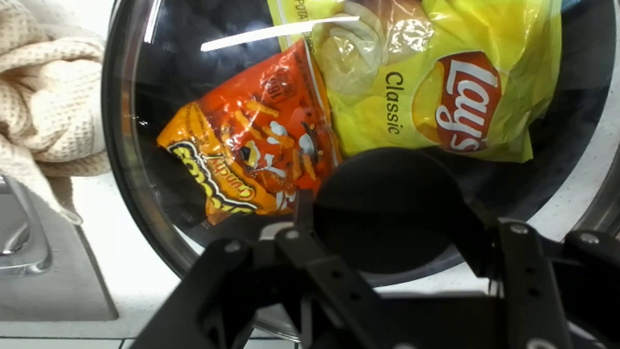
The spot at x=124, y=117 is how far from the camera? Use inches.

8.0

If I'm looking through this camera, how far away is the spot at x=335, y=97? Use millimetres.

238

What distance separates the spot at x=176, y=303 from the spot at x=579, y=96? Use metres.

0.236

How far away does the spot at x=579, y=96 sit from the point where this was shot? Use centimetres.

21.6

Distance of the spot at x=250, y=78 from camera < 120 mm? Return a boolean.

False

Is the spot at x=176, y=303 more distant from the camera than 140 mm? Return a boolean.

False

